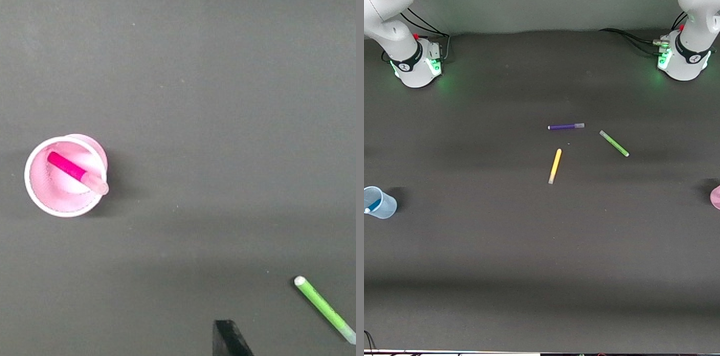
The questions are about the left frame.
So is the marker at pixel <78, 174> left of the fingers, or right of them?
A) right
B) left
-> B
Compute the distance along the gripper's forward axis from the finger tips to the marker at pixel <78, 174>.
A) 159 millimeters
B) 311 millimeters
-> B
